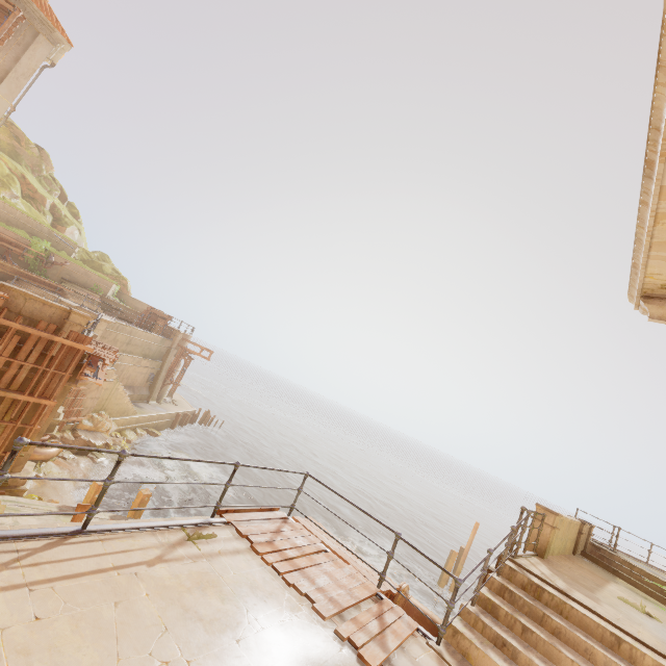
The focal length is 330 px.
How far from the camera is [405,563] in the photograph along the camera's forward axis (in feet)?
90.9

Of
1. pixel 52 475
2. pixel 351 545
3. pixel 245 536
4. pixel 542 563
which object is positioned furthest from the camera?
pixel 351 545

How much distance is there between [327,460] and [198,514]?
1519 inches

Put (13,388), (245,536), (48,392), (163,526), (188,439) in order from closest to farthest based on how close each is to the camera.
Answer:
(163,526)
(245,536)
(13,388)
(48,392)
(188,439)

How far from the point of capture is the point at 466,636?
16.5ft

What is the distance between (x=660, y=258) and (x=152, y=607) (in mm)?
5445

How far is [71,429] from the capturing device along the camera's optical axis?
18.7 m

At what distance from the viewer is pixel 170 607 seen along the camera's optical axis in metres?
3.49

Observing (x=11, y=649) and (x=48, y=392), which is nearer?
(x=11, y=649)

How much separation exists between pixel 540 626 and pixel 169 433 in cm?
3247

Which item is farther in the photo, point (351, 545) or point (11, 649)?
point (351, 545)

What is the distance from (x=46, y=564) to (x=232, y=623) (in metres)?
1.99

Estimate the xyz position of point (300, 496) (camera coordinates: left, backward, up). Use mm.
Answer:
(3156, -32062, -15781)

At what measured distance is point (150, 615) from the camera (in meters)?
3.29

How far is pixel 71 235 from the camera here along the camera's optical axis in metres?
33.9

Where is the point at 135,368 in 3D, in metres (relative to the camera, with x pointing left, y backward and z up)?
(16.24, -27.42, -2.96)

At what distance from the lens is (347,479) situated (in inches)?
1930

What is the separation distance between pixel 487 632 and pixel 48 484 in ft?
59.4

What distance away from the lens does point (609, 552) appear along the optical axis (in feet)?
41.8

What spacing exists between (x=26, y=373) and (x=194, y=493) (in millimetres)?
15142

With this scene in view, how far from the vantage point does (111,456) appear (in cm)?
2050

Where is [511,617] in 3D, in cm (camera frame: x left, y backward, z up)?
(-294, -549, -469)

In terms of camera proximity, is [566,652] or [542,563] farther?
[542,563]
